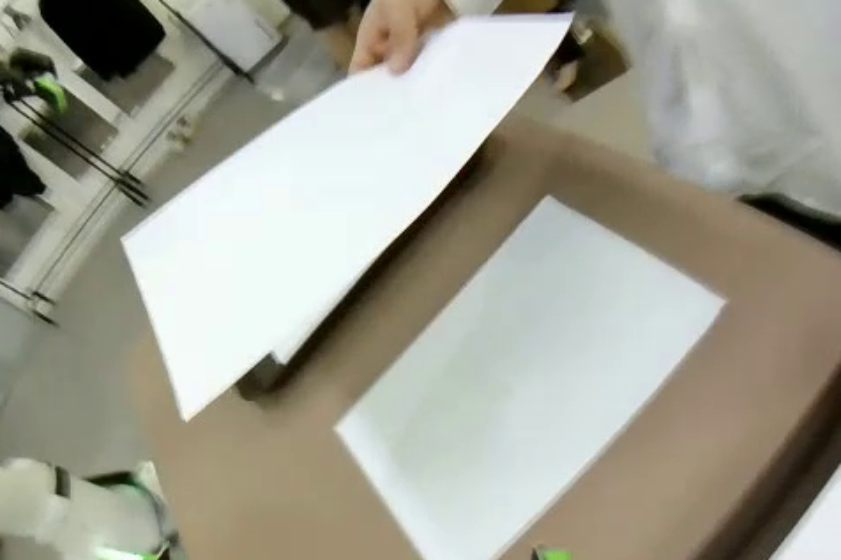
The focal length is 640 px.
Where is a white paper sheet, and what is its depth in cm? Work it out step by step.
Location: (571, 325)
Opposite edges: (396, 516), (642, 250)
Apparent span = sqrt((642 - 396)^2 + (516 - 250)^2) = 362 px
True span ≈ 29.4 cm
Depth = focal length * true span / apparent span = 640 * 29.4 / 362 = 52.0 cm
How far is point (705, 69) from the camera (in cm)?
42.0
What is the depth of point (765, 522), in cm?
31.8
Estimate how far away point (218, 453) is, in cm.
70.0
